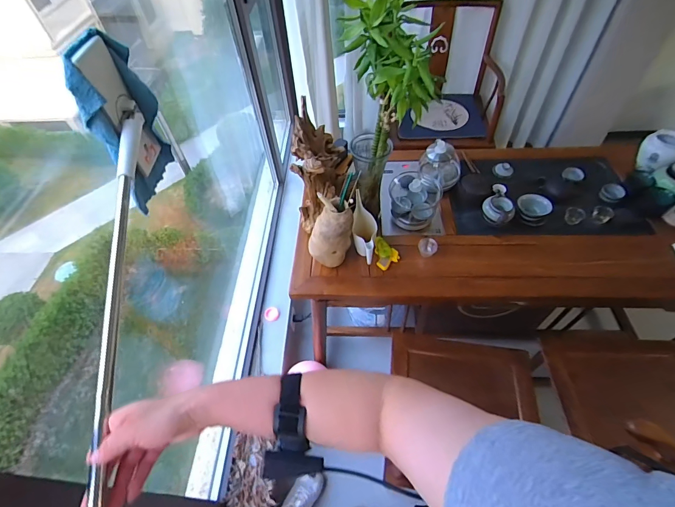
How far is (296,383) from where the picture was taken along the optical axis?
1.383 ft

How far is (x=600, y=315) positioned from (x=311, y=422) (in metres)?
1.575

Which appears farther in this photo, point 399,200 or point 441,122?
point 441,122

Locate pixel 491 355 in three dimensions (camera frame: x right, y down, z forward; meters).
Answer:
(0.502, 0.332, 1.168)

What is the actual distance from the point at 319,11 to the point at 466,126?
2.984ft

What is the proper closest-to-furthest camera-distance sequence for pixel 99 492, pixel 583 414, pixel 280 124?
pixel 99 492 < pixel 583 414 < pixel 280 124

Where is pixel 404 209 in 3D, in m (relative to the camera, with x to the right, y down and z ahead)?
(0.205, -0.136, 1.078)

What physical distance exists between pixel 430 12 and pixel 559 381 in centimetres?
165.9

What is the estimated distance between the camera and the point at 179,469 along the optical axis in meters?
1.319

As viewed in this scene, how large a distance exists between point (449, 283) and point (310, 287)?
1.284 feet

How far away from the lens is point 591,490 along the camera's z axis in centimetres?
19.1

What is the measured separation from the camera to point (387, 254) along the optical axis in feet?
3.422

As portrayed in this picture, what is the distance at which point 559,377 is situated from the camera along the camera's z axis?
43.26 inches

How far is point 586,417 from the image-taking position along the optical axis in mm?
1022

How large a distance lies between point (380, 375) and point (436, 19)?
6.052ft

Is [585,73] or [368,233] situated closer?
[368,233]

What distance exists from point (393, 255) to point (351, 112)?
1.360 meters

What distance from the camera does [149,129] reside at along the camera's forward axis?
72.4 cm

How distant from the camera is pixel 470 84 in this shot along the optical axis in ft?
6.143

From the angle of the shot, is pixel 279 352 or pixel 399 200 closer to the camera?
pixel 399 200

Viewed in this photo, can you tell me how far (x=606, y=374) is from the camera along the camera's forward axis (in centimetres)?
123.4

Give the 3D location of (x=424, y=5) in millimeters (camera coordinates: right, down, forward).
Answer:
(413, -1182, 1650)

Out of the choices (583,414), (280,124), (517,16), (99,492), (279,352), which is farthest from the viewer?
(280,124)
